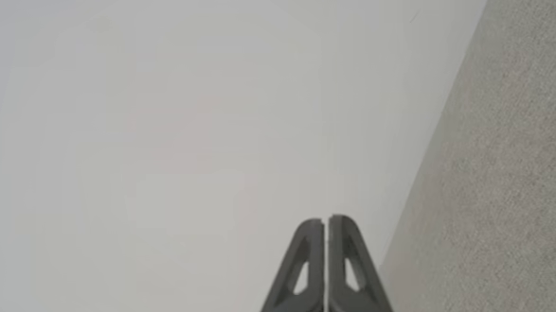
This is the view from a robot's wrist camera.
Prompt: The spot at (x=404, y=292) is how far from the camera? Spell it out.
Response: Forty-one centimetres

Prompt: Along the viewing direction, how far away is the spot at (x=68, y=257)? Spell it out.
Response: Sixty-four centimetres

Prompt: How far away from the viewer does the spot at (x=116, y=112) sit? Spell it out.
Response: Fifty-six centimetres

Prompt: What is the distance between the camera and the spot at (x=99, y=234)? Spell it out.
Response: Sixty-two centimetres

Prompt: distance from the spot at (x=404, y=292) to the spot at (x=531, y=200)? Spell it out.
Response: Nineteen centimetres

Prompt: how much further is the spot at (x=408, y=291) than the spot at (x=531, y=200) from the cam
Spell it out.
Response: Sixteen centimetres

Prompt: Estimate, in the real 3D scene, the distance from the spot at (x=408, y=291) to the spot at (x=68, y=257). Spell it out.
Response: Forty-six centimetres

